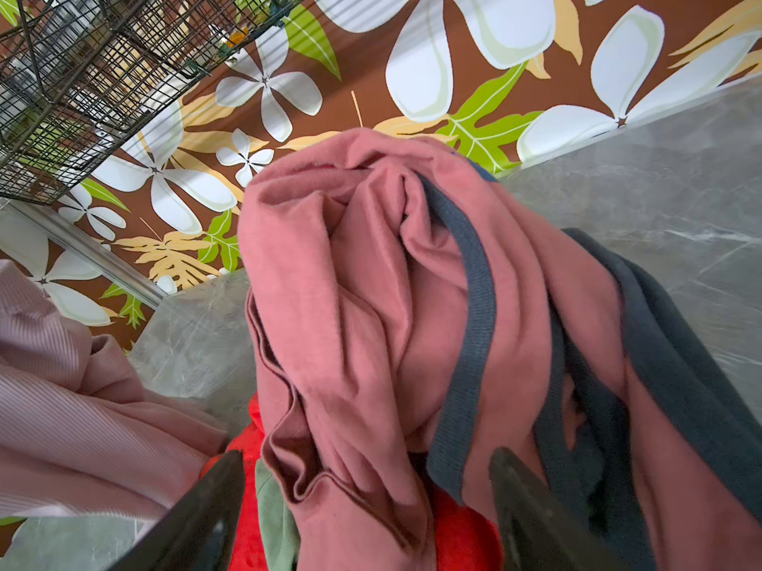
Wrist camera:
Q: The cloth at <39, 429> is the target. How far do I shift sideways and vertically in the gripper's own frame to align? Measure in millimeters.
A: Left 238 millimetres, down 108 millimetres
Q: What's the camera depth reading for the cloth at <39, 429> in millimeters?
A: About 235 millimetres
